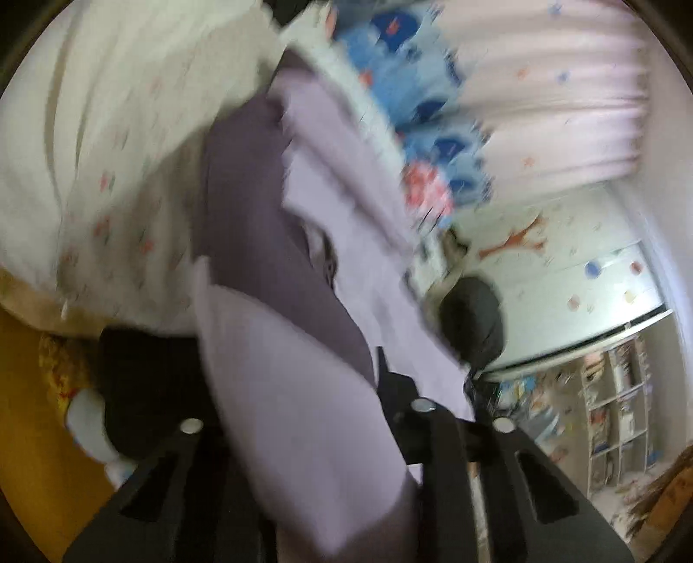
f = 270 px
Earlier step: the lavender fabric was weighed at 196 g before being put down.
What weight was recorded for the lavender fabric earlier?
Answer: The recorded weight was 196 g.
Which sits closer to the camera, the spot at pixel (282,85) or the spot at pixel (527,320), in this frame? Use a full sentence.
Answer: Between the spot at pixel (282,85) and the spot at pixel (527,320), the one more in the foreground is the spot at pixel (282,85).
More than 3 metres between the camera and the spot at pixel (531,168)?
Answer: No
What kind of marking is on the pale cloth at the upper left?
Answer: It has small, scattered reddish marks on a cream background.
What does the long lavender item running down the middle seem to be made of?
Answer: It seems to be made of soft fabric.
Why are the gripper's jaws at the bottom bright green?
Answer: The gripper's jaws aren't green; they are black.
Please tell me the depth of the spot at (433,121) as seen from the camera. Use a full sentence.
Answer: From where the picture was taken, the spot at (433,121) is about 1.22 metres away.
If I'm looking through this camera, how far away is the spot at (563,269)? Use a full sentence.
Answer: From the viewpoint of this photo, the spot at (563,269) is 1.54 metres away.
